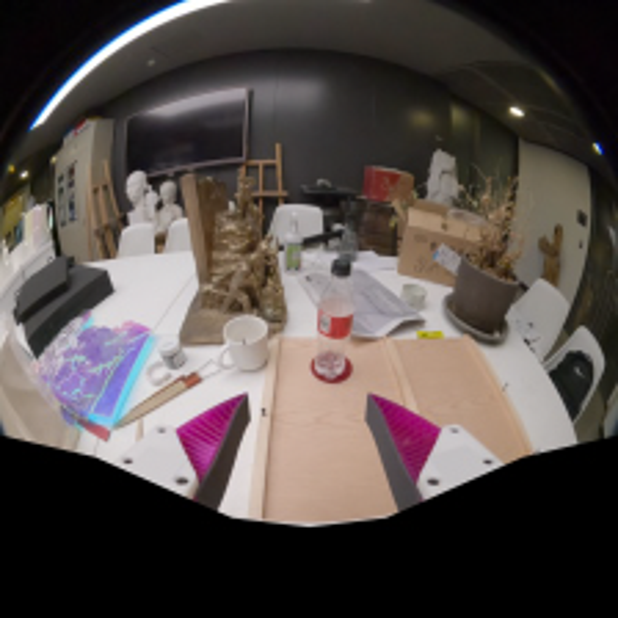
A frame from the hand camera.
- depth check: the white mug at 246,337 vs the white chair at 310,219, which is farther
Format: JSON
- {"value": "white chair"}
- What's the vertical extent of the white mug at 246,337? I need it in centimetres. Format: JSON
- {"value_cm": 8.8}
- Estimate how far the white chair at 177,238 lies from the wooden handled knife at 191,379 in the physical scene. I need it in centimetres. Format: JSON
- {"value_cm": 128.3}
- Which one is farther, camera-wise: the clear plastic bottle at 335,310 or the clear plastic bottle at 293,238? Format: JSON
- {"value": "clear plastic bottle at 293,238"}
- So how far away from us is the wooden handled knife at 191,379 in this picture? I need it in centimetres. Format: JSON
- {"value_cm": 44.0}
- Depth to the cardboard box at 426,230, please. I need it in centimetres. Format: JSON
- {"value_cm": 81.3}
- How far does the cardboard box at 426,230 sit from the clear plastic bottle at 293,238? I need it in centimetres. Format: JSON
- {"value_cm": 50.3}
